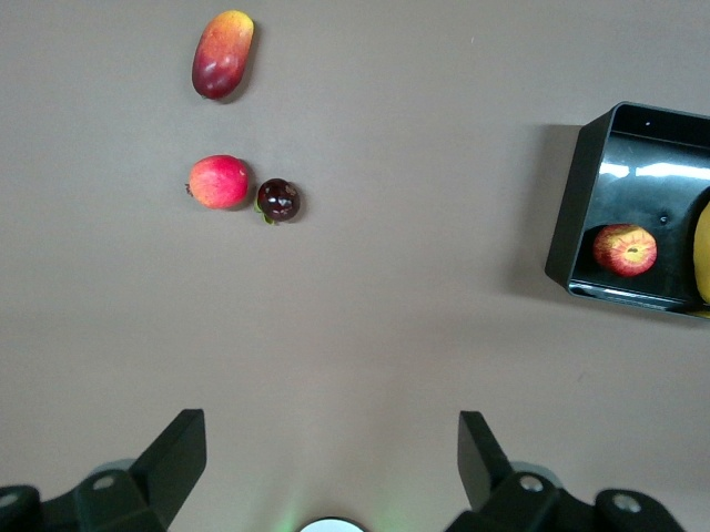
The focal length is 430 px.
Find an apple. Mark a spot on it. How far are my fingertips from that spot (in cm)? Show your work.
Where the fingertips would meet: pixel (331, 433), depth ~ 16.4 cm
Apple: pixel (625, 248), depth ~ 56.8 cm
Ahead = object depth - fingertip depth = 56.8 - 16.4 = 40.4 cm
Right of the fingertips ~ 36.5 cm
Down from the fingertips ~ -9.2 cm
Total distance = sqrt(ahead**2 + right**2 + down**2) = sqrt(40.4**2 + 36.5**2 + (-9.2)**2) = 55.2 cm
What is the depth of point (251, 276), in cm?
66.2
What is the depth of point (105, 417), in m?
0.709
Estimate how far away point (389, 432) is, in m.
0.692
